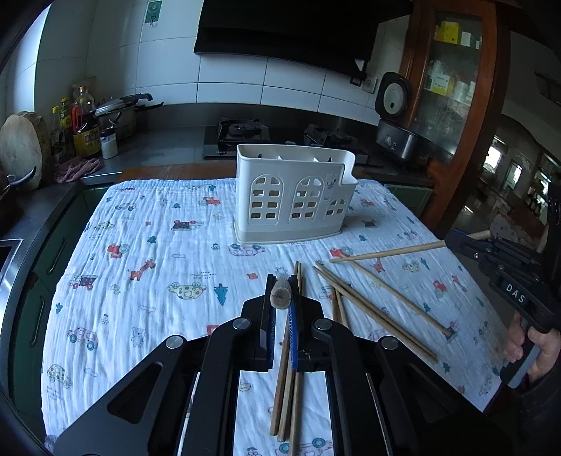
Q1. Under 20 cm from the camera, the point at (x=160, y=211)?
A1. no

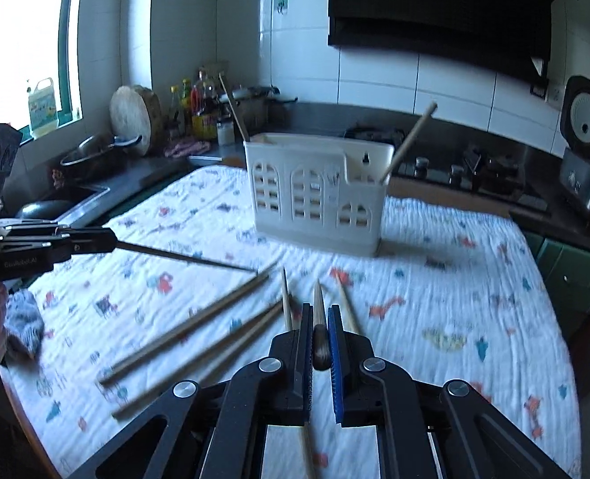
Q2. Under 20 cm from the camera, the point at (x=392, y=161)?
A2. no

